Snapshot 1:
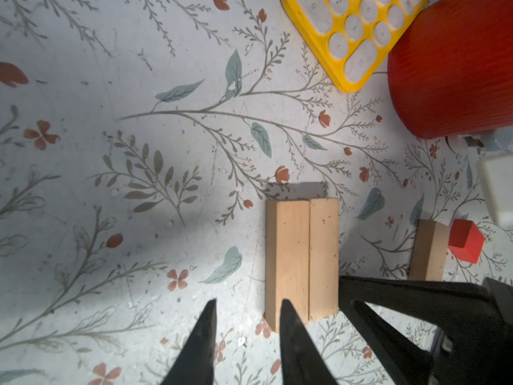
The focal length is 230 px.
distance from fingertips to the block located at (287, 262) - 2.0 inches.
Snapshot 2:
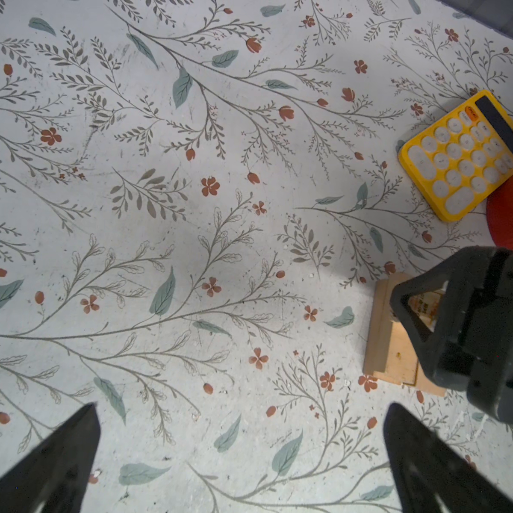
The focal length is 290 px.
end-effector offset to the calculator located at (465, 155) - Right by 9.1 inches, up by 1.7 inches, forward by 9.5 inches.
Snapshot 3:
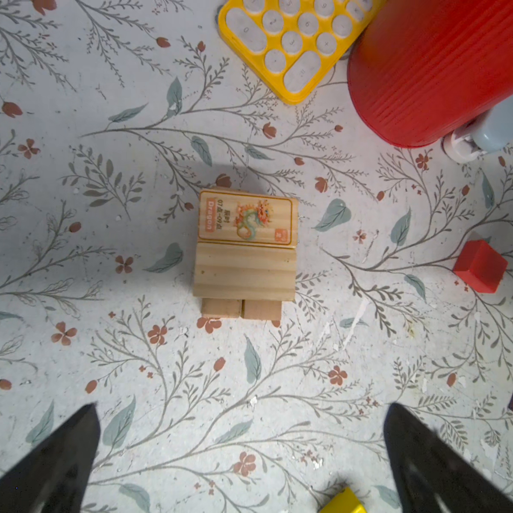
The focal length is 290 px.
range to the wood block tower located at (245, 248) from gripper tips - 3.6 inches.
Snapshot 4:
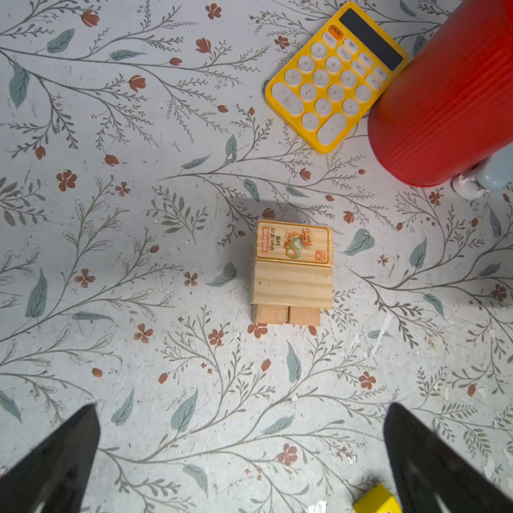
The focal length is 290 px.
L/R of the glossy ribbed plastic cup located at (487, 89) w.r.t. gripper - Right.
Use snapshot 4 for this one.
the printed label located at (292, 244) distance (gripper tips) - 5.6 inches.
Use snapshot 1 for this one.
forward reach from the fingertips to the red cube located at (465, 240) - 4.3 inches.
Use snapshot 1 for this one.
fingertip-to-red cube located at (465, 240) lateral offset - Right by 8.5 inches.
